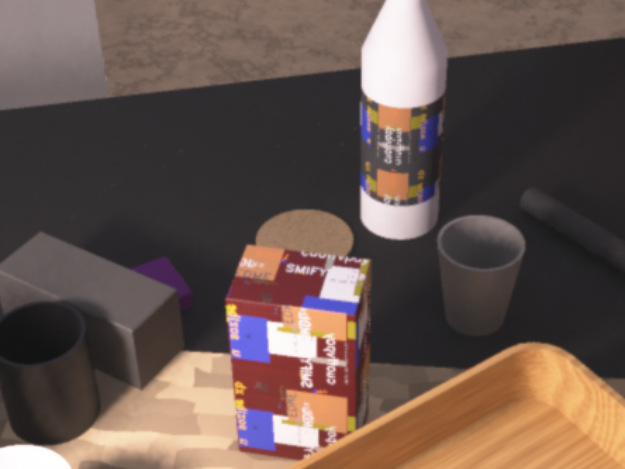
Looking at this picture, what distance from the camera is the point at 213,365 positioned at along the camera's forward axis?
101.8 cm

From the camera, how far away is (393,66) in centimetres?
102.9

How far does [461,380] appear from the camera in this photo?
91.3cm

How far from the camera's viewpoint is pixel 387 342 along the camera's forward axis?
3.402 feet

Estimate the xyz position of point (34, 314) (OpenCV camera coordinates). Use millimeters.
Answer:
(-221, 64, 958)

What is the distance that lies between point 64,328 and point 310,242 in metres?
0.270

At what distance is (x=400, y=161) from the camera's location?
1.088 meters

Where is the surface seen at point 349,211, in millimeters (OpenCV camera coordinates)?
(37, -22, 1180)

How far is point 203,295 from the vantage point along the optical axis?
1090mm

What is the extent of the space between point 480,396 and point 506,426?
36 mm

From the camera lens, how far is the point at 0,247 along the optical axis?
114.9 centimetres

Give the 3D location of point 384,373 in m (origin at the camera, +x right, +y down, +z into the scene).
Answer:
(0.061, 0.117, 1.006)

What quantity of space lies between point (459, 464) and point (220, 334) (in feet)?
0.815

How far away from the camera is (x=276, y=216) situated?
117.1 cm

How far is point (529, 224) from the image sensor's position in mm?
1159
